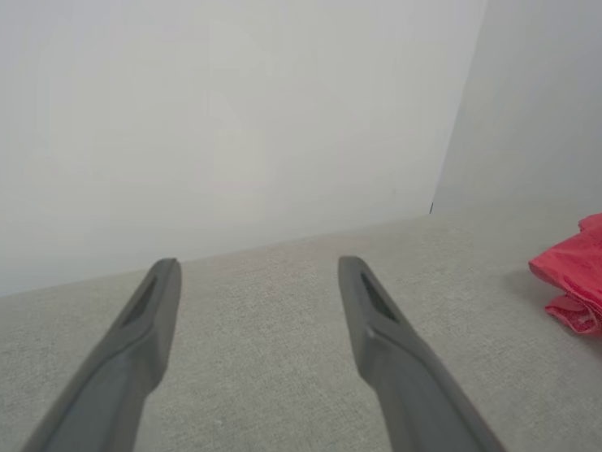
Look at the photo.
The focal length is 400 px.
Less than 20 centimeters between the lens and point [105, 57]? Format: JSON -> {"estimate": false}
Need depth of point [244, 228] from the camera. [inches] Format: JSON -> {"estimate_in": 22.7}
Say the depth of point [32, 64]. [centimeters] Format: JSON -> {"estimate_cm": 35.3}
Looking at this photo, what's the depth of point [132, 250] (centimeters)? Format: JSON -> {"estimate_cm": 50.0}
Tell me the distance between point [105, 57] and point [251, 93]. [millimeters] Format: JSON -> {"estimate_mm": 173}
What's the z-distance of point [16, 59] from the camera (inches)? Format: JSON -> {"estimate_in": 13.5}
